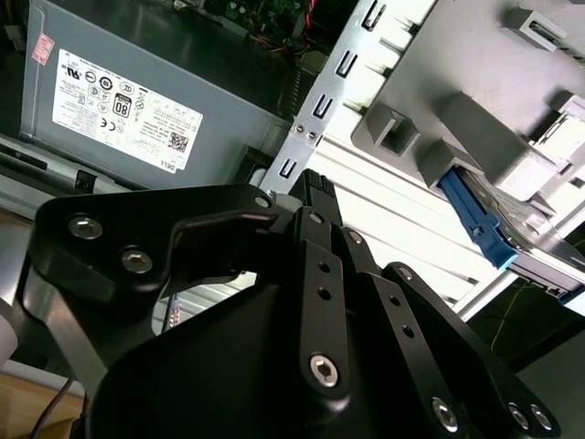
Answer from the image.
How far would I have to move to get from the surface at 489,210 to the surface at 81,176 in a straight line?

Roughly 27.9 cm in a straight line.

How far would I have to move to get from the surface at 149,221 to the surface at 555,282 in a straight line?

Roughly 27.8 cm in a straight line.

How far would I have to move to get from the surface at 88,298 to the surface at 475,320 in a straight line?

Roughly 185.6 cm in a straight line.

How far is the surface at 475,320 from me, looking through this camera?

163.8 cm, roughly.

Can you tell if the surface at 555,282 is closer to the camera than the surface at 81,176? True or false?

False

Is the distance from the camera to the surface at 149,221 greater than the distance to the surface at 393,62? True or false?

False

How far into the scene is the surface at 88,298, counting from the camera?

6.9 cm or so.

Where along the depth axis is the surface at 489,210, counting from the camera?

Roughly 27.0 cm from the viewpoint.

